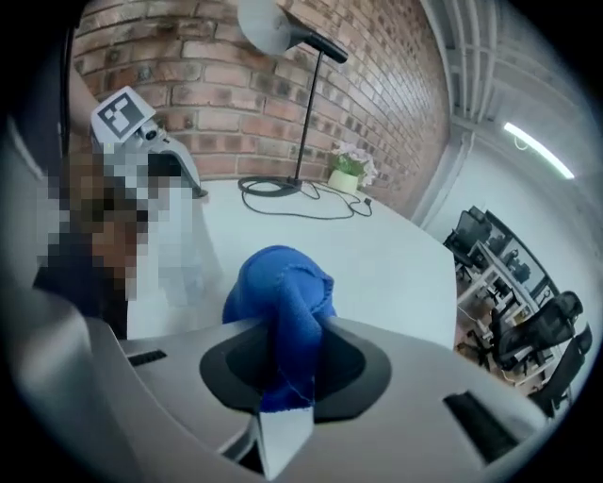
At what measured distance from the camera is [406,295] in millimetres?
182

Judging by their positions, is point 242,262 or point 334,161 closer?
point 242,262

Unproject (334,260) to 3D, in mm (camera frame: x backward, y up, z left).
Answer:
(-210, -31, -52)

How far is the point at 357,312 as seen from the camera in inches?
5.77

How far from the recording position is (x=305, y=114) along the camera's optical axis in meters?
0.38

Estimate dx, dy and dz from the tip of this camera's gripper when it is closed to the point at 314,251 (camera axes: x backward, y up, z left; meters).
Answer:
(-0.110, 0.036, -0.029)

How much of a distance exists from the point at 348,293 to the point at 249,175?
0.43 m

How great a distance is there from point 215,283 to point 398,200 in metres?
1.97

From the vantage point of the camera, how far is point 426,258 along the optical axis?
0.29 meters

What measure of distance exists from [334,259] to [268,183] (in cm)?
34.0

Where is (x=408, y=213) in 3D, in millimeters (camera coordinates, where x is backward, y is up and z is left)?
(-2499, 544, -2238)

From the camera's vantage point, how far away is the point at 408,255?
0.929ft

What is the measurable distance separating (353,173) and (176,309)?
2.088 ft

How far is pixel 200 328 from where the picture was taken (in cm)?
9.5

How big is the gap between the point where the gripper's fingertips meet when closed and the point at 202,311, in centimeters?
8.4

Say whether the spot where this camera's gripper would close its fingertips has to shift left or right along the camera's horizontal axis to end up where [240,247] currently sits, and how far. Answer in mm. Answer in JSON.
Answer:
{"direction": "left", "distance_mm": 74}

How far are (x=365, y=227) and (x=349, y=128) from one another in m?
0.49

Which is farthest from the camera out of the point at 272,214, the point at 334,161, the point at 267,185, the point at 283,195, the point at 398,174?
the point at 398,174

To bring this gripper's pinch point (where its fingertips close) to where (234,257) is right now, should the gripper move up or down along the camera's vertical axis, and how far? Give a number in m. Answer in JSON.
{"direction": "up", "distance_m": 0.031}

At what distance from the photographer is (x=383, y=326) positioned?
0.445 feet

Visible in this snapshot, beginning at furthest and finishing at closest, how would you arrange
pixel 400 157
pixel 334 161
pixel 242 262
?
pixel 400 157, pixel 334 161, pixel 242 262

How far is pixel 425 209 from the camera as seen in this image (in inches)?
103.26

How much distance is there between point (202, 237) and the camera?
181 mm

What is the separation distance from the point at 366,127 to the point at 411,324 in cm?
80.1

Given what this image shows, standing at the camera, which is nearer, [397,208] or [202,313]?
[202,313]

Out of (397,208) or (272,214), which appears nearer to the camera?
(272,214)

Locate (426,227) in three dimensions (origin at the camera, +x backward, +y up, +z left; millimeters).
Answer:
(-2598, 276, -2865)
